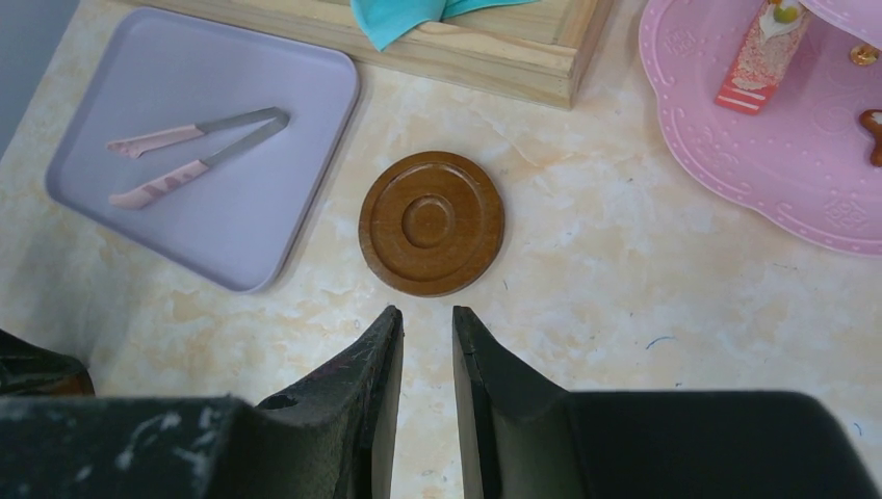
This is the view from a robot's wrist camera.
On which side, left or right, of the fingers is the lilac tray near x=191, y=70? left
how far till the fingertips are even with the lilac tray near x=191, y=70 34.0 cm
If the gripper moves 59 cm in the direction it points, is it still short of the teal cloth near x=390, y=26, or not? no
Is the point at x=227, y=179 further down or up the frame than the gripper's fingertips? up
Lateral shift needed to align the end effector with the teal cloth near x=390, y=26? left: 3.1 cm
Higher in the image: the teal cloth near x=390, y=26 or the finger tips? the teal cloth near x=390, y=26
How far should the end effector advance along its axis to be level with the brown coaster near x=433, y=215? 15.6 cm
